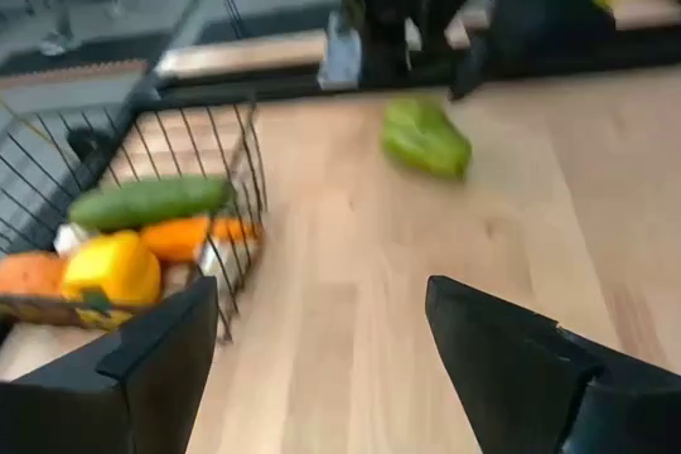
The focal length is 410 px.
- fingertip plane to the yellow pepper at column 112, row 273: 8.4 inches.
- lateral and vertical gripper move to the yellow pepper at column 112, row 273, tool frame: 6.2 inches left; 3.7 inches down.
